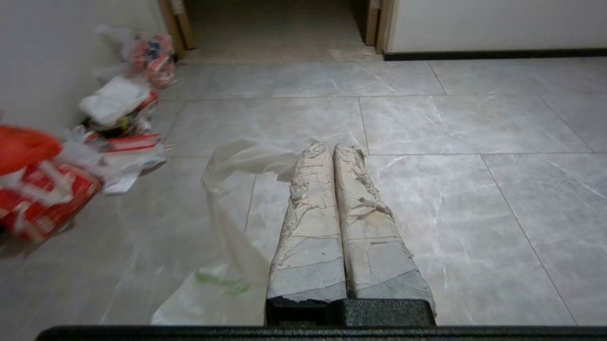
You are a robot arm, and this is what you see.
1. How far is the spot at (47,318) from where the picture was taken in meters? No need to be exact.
0.8 meters
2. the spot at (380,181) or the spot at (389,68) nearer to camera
The spot at (380,181)
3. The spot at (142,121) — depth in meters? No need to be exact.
1.2 meters
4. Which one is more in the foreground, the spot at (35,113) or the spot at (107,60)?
The spot at (35,113)
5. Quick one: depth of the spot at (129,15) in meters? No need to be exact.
1.5 meters
